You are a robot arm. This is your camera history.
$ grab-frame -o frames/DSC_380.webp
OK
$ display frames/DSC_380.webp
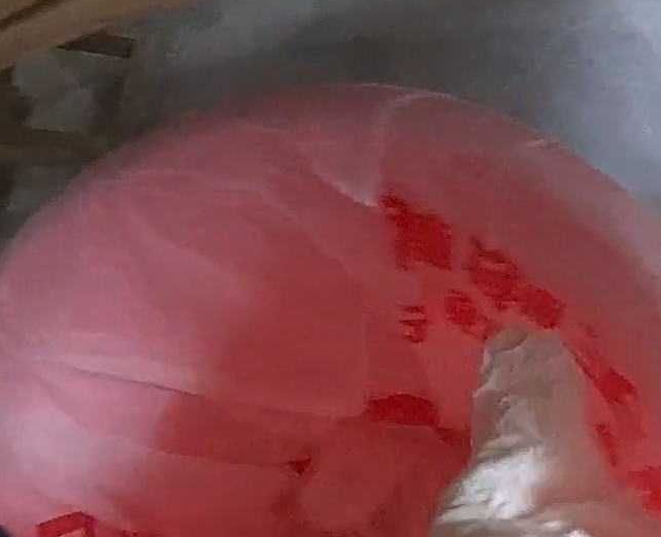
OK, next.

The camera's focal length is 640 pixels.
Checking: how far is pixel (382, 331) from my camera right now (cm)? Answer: 23.2 centimetres
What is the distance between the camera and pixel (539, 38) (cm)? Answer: 49.1 centimetres
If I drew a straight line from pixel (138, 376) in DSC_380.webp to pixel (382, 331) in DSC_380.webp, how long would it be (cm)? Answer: 9.4 centimetres
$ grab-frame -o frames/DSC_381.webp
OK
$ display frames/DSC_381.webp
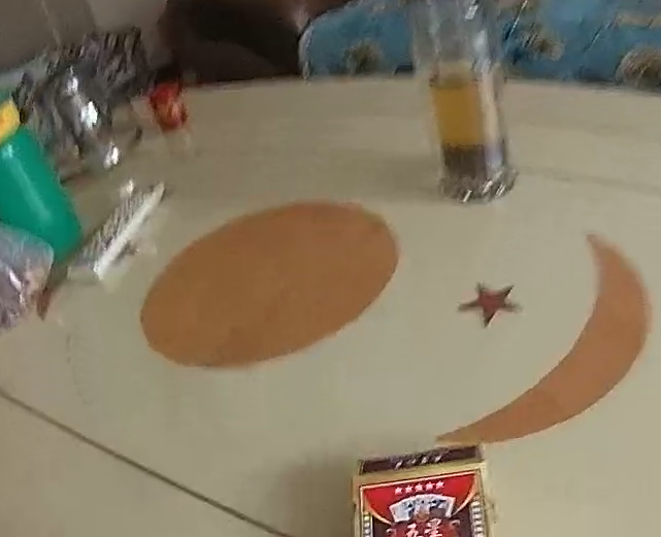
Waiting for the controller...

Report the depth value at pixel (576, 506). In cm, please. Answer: 25.8 centimetres
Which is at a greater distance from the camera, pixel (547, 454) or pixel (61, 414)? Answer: pixel (61, 414)
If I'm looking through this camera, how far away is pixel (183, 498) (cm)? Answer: 32.9 centimetres
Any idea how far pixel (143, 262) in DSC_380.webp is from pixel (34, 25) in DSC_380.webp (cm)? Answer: 13.6 centimetres
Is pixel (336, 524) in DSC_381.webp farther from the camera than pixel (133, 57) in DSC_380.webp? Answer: no
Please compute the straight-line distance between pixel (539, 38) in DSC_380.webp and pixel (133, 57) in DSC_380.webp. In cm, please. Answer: 43.8 centimetres
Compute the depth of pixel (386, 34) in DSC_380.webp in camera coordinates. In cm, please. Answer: 55.1 centimetres
